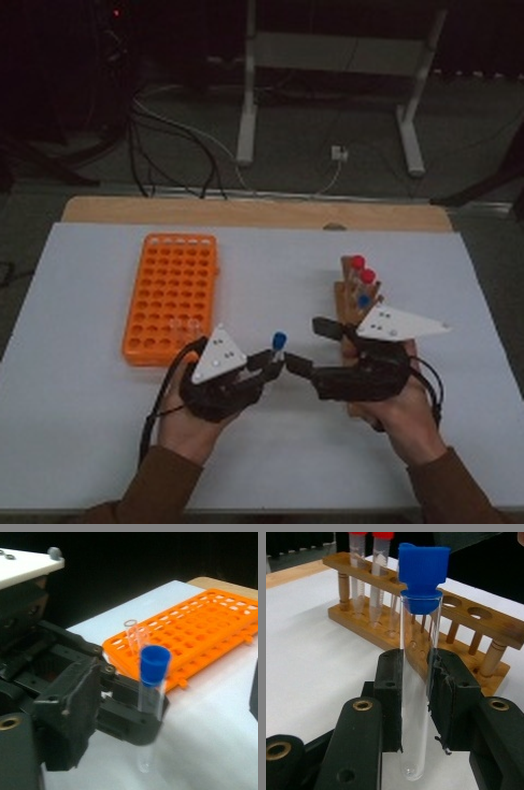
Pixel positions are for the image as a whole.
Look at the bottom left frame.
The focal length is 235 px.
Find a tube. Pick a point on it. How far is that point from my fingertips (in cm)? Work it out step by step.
Where the fingertips would meet: pixel (170, 674), depth: about 11.2 cm
Tube: pixel (150, 693), depth: about 12.9 cm
Forward = object depth - fingertip depth = 12.9 - 11.2 = 1.7 cm
Right of the fingertips: about -1.0 cm
Down from the fingertips: about 1.2 cm
Total distance = sqrt(forward^2 + right^2 + down^2) = sqrt(1.7^2 + (-1.0)^2 + 1.2^2) = 2.3 cm
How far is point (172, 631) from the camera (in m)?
0.35
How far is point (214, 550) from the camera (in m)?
1.50
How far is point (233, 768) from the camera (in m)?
0.23
